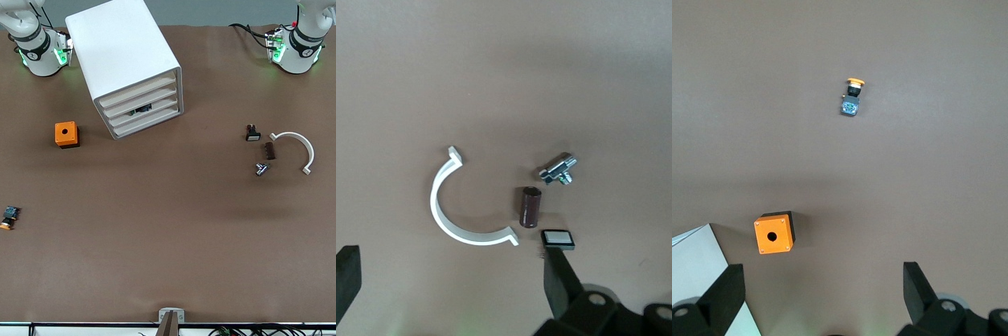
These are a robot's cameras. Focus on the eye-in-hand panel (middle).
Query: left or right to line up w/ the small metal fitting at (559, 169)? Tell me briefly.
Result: Looks like right.
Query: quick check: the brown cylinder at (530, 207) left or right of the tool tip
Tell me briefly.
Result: right
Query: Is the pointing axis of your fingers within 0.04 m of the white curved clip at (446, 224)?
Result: No
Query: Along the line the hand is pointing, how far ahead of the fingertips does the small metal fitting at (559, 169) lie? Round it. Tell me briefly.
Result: Approximately 0.31 m.
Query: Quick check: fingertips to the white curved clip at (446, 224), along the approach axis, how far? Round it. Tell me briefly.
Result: Around 0.33 m forward.
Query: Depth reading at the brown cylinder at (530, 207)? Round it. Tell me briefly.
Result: I'd estimate 0.49 m.
